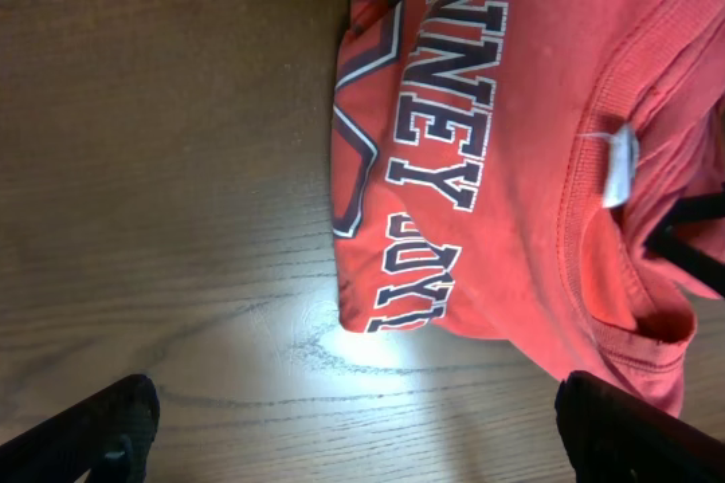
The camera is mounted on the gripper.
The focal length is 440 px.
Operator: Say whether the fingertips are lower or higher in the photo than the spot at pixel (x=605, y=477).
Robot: higher
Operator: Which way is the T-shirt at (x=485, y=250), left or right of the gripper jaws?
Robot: right
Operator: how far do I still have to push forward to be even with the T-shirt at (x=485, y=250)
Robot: approx. 4.2 inches
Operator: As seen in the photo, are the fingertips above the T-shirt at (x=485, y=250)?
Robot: no
